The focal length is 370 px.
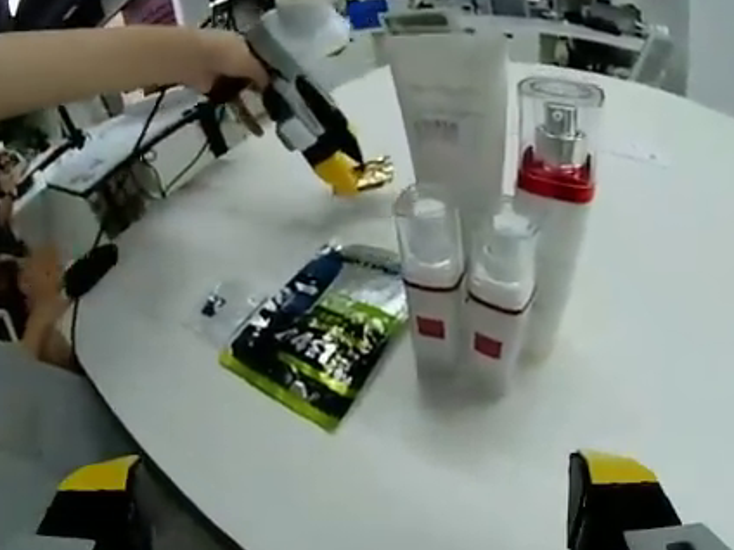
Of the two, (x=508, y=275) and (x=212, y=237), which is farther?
(x=212, y=237)

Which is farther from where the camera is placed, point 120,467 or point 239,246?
point 239,246

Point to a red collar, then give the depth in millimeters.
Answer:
(558, 182), 143 millimeters

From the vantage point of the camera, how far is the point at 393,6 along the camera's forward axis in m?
2.345

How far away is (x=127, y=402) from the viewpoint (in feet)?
0.830

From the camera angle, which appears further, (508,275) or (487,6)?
(487,6)

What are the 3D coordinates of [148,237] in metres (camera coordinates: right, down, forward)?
(-0.318, -0.059, 0.466)

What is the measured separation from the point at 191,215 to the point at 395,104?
43.4cm

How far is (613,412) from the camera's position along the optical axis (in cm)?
18.0

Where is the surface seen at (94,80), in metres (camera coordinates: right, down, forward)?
(-0.223, -0.168, 0.210)

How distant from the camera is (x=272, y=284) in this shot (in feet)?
1.075

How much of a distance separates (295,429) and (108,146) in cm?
57.4

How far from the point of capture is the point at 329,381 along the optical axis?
0.237 metres

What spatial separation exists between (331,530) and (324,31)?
355mm

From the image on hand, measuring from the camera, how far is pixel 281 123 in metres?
0.295

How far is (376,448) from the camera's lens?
0.199 metres

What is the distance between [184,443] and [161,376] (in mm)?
76

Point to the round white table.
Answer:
(710,403)

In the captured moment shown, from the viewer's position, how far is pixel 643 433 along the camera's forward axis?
16.3 centimetres
